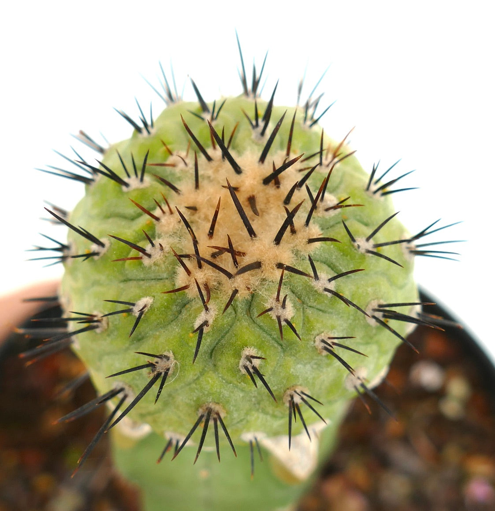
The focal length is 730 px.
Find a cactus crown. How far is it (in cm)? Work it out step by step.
Pixel: (232, 275)
Edges: (24, 355), (431, 226)
Size in pixels = √((431 - 24)² + (355 - 226)²) = 427 px
Physical size ≈ 4.9 cm
Depth = focal length × physical size / size in pixels = 730 × 4.9 / 427 = 8.4 cm
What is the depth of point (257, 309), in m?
0.079
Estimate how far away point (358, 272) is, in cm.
8.3
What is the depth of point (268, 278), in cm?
7.9
